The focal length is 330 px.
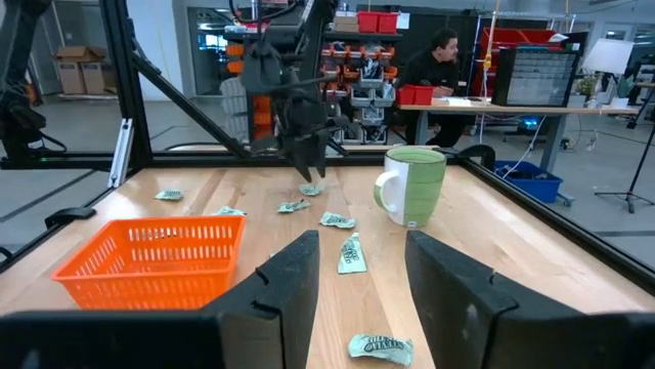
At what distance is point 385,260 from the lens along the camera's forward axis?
0.414 m

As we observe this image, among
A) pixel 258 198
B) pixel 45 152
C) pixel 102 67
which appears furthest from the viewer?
pixel 102 67

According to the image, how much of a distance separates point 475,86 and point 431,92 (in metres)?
3.031

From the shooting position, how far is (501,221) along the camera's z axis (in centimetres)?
51.8

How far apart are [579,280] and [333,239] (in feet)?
0.984

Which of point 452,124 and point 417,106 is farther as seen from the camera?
point 452,124

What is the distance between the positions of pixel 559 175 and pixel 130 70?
3698 mm

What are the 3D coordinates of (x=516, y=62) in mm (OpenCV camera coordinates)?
(1254, -844, 2198)

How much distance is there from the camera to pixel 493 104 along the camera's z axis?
2383 millimetres

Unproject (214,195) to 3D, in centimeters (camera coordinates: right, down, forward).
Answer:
(-20.4, 1.3, 58.9)

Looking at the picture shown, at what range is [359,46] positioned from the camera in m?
2.158

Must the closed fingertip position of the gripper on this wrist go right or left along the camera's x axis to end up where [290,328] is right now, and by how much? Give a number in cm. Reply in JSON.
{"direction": "left", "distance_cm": 1.8}

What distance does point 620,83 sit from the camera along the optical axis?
2325mm

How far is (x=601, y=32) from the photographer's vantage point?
4444 mm

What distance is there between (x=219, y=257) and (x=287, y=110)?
0.252 m

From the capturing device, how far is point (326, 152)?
0.774 meters

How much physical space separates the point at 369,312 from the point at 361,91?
2.047 metres

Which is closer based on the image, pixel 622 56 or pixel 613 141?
pixel 622 56

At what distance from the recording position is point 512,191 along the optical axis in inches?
23.73

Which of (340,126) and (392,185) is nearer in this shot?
(392,185)

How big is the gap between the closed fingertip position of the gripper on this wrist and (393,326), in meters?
0.238

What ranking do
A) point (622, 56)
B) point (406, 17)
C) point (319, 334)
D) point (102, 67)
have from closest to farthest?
1. point (319, 334)
2. point (622, 56)
3. point (406, 17)
4. point (102, 67)

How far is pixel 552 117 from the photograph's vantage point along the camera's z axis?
2636 mm

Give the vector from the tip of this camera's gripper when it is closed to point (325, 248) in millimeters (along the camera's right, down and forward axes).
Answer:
(-15, 61, 327)

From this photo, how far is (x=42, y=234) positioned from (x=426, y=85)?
7.629 ft

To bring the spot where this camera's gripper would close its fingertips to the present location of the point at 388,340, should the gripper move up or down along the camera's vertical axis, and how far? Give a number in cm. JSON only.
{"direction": "down", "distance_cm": 11.0}

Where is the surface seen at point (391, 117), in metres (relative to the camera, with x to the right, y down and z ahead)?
(0.443, -0.501, 2.349)
